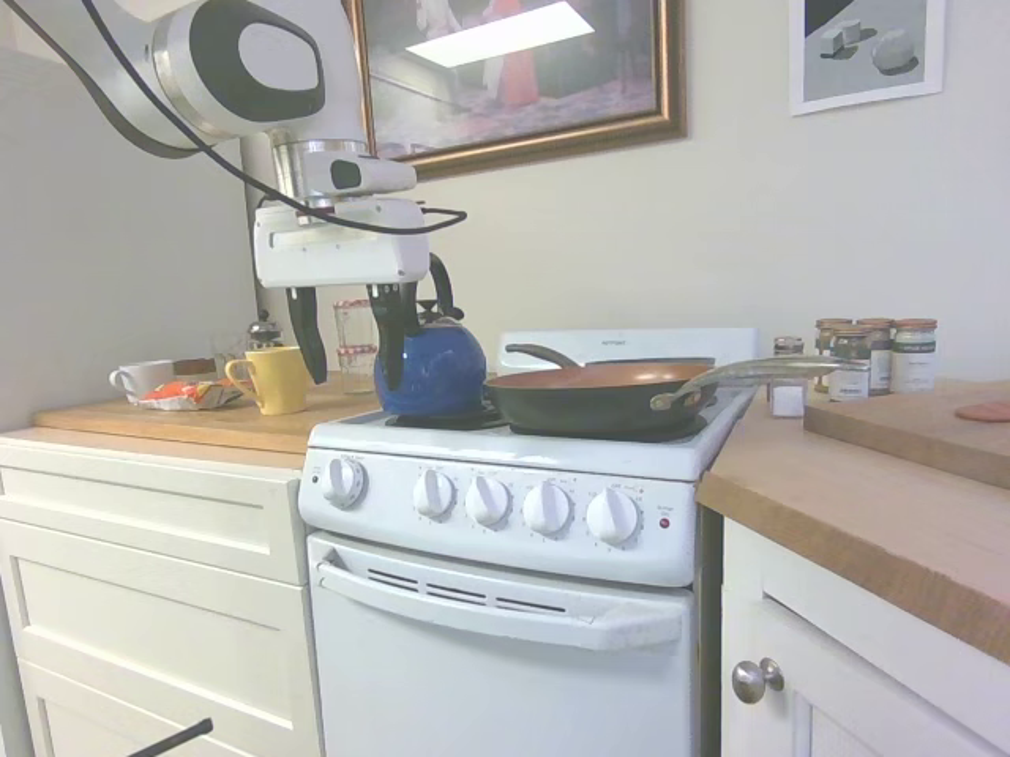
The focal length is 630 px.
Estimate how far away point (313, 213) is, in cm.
55.7
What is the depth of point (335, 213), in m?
0.558
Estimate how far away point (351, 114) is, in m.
0.550
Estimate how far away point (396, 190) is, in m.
0.541
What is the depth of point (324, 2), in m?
0.521
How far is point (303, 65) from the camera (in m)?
0.482
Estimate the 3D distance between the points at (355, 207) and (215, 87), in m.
0.134
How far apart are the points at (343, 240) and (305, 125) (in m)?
0.098
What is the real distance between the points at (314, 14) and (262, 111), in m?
0.111
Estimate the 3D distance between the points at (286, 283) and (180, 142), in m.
0.151
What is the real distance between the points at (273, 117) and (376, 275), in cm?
14.5
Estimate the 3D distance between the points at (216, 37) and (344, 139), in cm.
13.2
